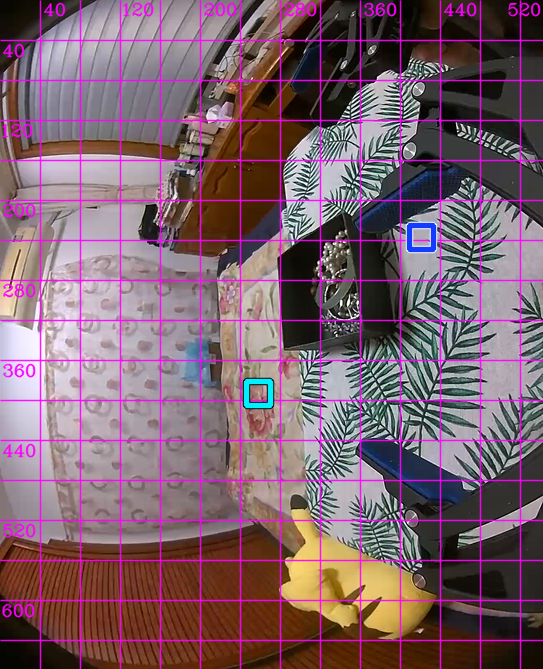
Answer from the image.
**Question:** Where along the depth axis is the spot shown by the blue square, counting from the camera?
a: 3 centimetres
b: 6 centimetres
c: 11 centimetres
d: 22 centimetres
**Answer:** d

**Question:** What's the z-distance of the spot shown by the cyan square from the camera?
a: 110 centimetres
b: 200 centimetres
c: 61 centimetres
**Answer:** a

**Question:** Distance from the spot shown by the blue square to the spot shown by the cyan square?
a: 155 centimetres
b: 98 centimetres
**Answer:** b

